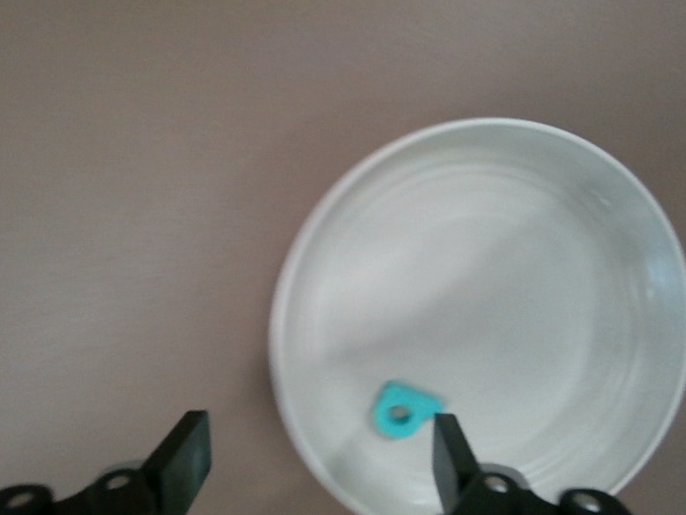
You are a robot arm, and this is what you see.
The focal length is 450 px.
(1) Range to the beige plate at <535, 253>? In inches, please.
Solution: 8.7 in.
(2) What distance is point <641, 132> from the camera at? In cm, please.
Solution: 22.6 cm.
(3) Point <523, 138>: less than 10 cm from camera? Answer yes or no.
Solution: No.
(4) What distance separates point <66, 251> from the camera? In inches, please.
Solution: 8.4 in.
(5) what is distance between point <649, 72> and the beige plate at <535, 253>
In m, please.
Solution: 0.110 m.
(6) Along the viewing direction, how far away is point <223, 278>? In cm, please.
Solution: 21.8 cm.
